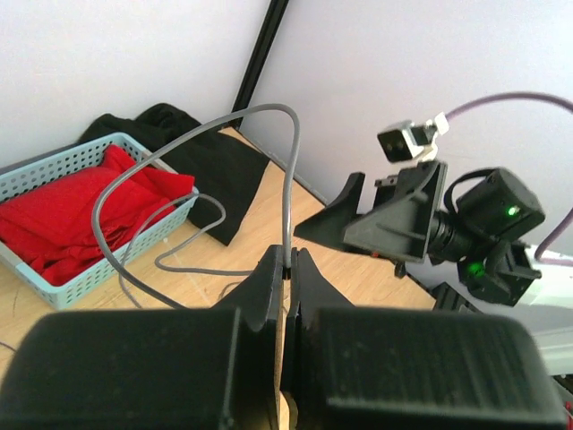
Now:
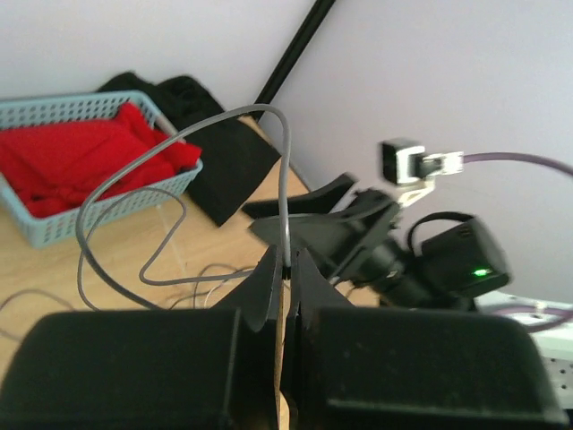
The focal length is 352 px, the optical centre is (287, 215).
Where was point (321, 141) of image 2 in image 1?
[306, 136]
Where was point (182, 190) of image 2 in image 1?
[183, 219]
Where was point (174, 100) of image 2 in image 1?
[155, 131]
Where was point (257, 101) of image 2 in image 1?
[234, 109]
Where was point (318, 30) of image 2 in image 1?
[279, 27]
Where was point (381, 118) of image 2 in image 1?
[360, 103]
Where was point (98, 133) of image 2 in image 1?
[91, 184]
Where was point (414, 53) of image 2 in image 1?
[379, 33]
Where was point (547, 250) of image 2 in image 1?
[545, 199]
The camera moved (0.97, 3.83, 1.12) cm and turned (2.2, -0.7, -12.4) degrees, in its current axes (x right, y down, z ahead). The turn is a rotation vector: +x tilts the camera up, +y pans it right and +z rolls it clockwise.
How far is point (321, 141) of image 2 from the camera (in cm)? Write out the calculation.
Match in image 1: (306, 136)
Lens distortion: small
With the camera's turn undone = (306, 136) rotated by (-2.2, 0.7, 12.4) degrees = (325, 156)
Parallax in y = 156 - 141 = 15 px
Pixels from centre = 156 - 215 = -59 px
Depth = (focal length × move down - pixels from centre × move ahead) / parallax = (352 × 3.83 - (-59) × 1.12) / 15 = (1348.16 - (-66.08)) / 15 = 1414.24 / 15 = 94.3 cm
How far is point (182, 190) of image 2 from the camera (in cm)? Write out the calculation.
Match in image 1: (183, 219)
Lens distortion: small
With the camera's turn undone = (183, 219) rotated by (-2.2, 0.7, 12.4) degrees = (188, 210)
Parallax in y = 210 - 190 = 20 px
Pixels from centre = 210 - 215 = -5 px
Depth = (focal length × move down - pixels from centre × move ahead) / parallax = (352 × 3.83 - (-5) × 1.12) / 20 = (1348.16 - (-5.6)) / 20 = 1353.76 / 20 = 67.7 cm
